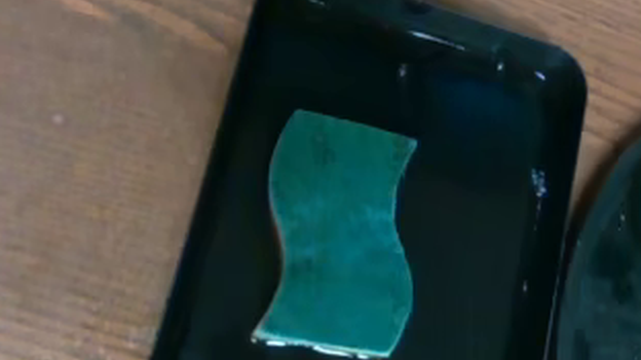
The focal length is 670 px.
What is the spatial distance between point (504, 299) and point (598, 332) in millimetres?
62

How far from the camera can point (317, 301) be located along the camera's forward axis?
331 millimetres

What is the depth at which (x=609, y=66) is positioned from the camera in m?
0.415

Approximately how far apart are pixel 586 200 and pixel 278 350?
0.203m

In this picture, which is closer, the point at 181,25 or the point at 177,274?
the point at 177,274

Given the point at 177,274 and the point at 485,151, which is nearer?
the point at 177,274

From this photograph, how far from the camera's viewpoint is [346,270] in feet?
1.101

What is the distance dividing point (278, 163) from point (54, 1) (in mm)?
150

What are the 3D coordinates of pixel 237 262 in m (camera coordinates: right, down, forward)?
(-0.042, 0.043, 0.355)

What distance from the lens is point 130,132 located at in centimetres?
36.9

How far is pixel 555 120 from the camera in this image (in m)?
0.386

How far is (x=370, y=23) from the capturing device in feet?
1.254

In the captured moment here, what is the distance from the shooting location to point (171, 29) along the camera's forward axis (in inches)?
15.15

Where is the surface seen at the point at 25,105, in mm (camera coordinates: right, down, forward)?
(-147, -37, 366)

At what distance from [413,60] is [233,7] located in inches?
4.19

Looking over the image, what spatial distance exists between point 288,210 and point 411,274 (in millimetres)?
79

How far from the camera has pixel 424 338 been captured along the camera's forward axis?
358 mm

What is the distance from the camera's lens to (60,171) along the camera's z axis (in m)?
0.360

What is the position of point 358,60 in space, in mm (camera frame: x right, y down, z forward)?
(23, -68, 387)

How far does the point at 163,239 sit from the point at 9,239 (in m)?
0.071
